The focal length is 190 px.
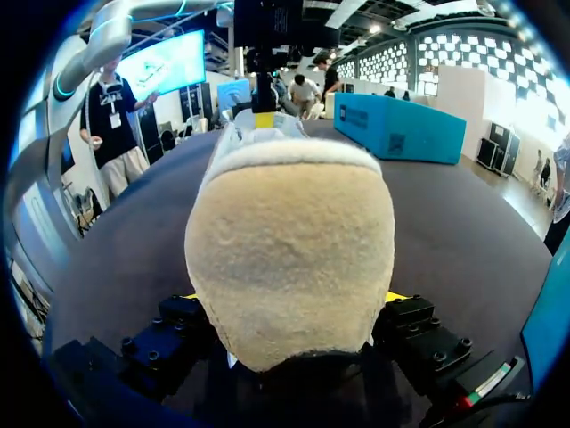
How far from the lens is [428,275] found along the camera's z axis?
0.137 m

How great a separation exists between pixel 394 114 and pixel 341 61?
6.683 m

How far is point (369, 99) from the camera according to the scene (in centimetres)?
34.7

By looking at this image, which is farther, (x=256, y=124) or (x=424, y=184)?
(x=424, y=184)

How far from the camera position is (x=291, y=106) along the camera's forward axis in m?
2.879

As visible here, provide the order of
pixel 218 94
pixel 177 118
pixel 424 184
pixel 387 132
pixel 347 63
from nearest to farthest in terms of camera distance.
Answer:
pixel 424 184 < pixel 387 132 < pixel 218 94 < pixel 177 118 < pixel 347 63

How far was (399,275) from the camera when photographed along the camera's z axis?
143 millimetres

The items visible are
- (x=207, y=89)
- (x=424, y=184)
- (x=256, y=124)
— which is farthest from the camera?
(x=207, y=89)

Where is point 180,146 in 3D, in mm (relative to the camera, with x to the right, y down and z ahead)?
(-466, -289, 600)

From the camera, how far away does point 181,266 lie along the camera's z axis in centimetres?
15.6

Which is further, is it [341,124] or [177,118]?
[177,118]

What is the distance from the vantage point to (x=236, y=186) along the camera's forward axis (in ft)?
0.169

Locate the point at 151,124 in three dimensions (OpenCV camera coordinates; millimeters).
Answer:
(-2090, -1362, 1821)

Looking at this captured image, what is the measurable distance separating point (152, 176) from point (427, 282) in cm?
57.3

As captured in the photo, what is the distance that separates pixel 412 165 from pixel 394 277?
0.319 metres

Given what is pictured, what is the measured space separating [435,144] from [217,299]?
0.521 meters

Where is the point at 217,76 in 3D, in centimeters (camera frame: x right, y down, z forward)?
(-233.0, -417.7, 392.6)

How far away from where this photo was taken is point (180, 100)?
3257 millimetres

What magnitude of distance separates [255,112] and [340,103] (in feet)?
1.498

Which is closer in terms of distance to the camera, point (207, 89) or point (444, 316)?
point (444, 316)

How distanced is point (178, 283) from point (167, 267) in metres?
0.029

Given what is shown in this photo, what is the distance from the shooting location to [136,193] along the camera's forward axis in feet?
0.980

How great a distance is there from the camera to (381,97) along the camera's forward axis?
0.298 metres
